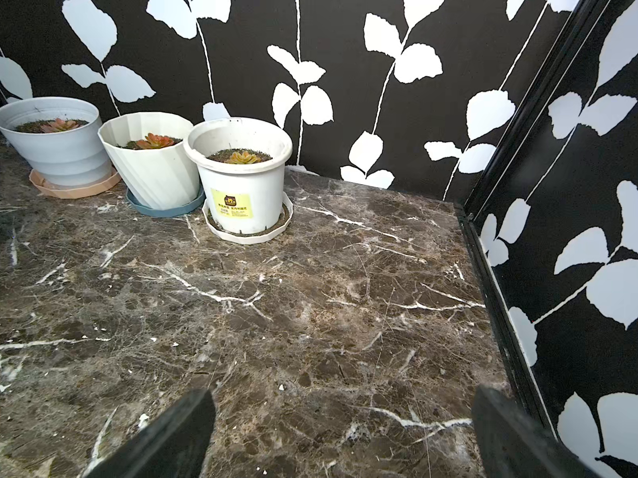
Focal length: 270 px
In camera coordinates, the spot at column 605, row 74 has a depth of 390mm.
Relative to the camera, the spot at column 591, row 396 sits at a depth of 327mm.
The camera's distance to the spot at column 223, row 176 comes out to 418mm.
